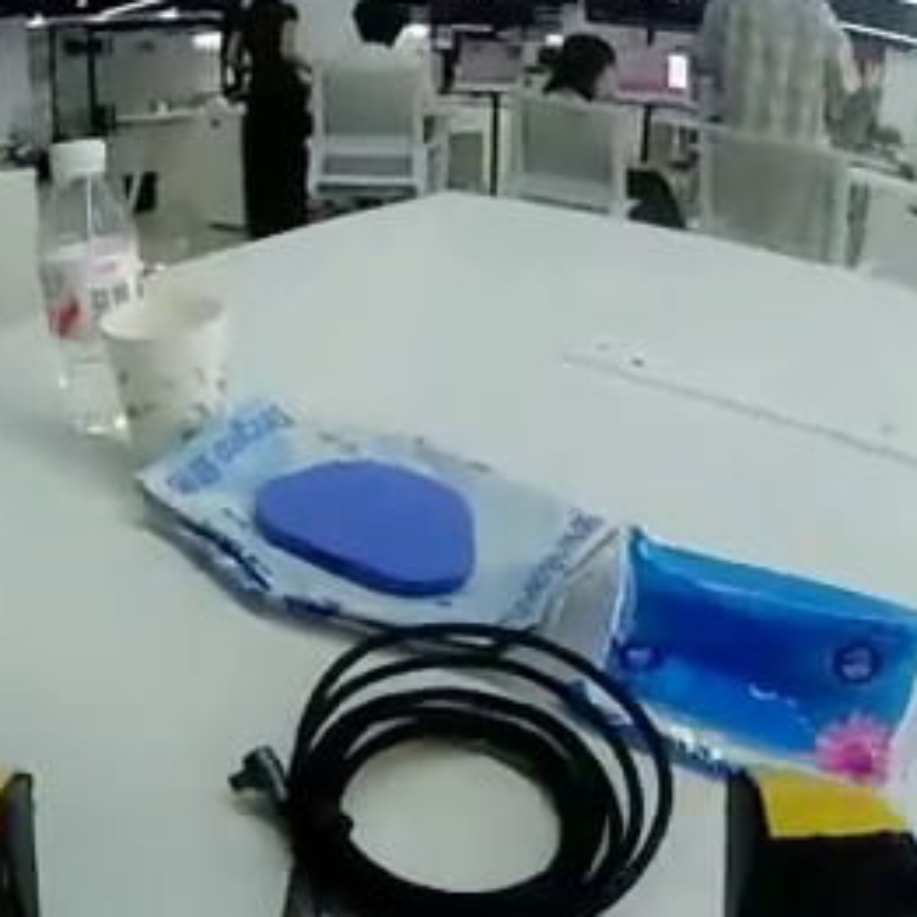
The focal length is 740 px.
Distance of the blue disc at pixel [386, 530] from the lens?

Around 332 mm.

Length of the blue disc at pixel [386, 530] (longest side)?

It measures roughly 107 mm.

